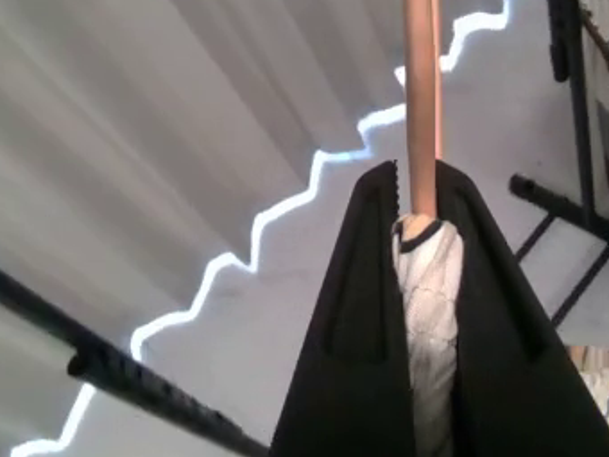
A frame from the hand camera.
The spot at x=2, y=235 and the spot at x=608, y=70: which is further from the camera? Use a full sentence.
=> Given the spot at x=2, y=235 and the spot at x=608, y=70, the farther one from the lens is the spot at x=2, y=235.
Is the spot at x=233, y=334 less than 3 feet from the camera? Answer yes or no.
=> No
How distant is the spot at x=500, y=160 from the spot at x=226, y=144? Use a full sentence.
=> The distance of the spot at x=226, y=144 from the spot at x=500, y=160 is about 2 feet.
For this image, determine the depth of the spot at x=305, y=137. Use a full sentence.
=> The distance from the camera to the spot at x=305, y=137 is 5 feet.
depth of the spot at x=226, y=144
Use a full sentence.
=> In this image, the depth of the spot at x=226, y=144 is roughly 4 feet.
